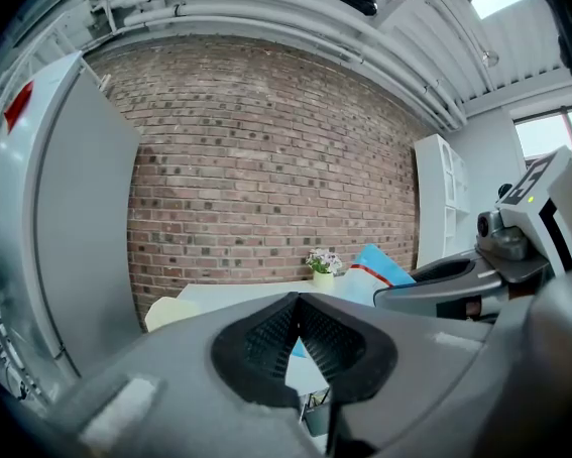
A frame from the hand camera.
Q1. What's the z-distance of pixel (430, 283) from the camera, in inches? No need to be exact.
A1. Depth: 3 in.

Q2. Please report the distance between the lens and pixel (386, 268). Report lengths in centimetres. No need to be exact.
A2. I'd estimate 12 cm.

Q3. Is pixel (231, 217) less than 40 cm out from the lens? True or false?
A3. False.

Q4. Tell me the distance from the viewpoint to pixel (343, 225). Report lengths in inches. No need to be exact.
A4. Looks like 37 in.

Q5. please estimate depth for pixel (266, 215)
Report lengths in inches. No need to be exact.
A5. It's 31 in away.

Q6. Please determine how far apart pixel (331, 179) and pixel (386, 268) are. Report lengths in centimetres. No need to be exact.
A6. Estimated: 86 cm.

